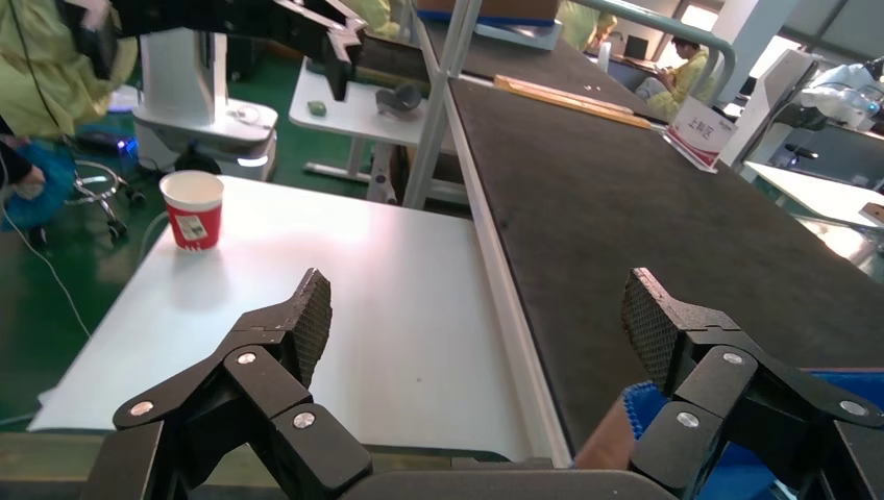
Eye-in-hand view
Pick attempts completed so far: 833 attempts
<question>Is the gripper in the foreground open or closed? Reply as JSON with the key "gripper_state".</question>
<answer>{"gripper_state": "open"}</answer>
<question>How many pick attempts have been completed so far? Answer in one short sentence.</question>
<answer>833 attempts have been completed so far.</answer>
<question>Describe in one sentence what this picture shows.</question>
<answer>A black two-jawed gripper reaches toward a white tabletop with a cup on it, beside a dark conveyor-like surface in a busy workspace with a green floor and people in yellow clothing.</answer>
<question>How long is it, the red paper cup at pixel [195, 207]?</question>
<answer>The span of the red paper cup at pixel [195, 207] along its longest direction is 0.116 m.</answer>
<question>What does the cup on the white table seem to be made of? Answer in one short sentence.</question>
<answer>It seems to be made of paper.</answer>
